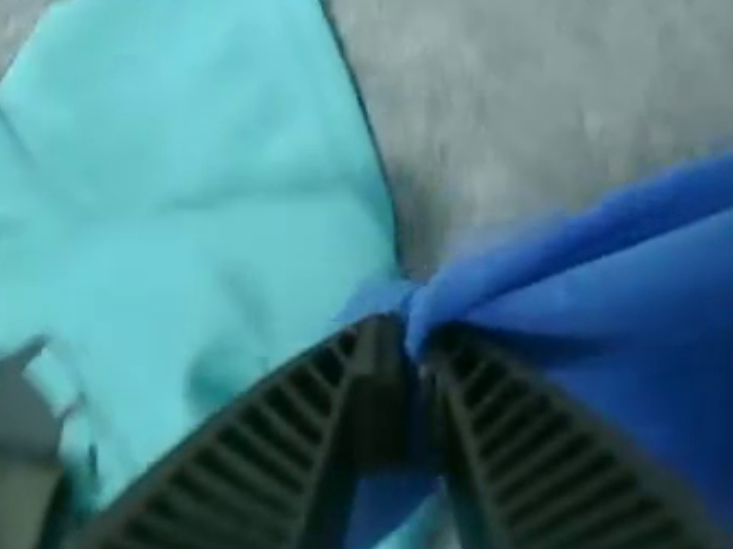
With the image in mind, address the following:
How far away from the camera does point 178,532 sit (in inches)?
3.69

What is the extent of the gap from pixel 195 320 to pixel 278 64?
62 mm

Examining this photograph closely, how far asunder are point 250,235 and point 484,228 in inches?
2.02

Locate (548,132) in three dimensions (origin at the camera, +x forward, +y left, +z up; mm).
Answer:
(209, -39, 30)

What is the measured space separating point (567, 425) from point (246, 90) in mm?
145

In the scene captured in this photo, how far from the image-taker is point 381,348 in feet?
0.403

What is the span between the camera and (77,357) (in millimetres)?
226

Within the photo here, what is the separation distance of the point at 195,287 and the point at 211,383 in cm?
2.1

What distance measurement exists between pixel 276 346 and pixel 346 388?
0.102m

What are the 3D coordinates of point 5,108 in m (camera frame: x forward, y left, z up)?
(0.243, 0.086, 0.040)

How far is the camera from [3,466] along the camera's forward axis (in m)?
0.223

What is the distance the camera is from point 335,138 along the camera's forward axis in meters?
0.222

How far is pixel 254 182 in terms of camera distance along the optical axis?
225mm

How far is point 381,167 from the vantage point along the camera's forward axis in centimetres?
22.0

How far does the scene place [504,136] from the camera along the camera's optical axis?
0.693 feet

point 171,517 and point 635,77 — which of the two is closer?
point 171,517

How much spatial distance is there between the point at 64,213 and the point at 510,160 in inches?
4.09

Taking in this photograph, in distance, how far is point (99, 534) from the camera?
93 mm

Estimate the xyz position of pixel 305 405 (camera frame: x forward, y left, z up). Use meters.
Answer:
(0.111, 0.007, -0.014)
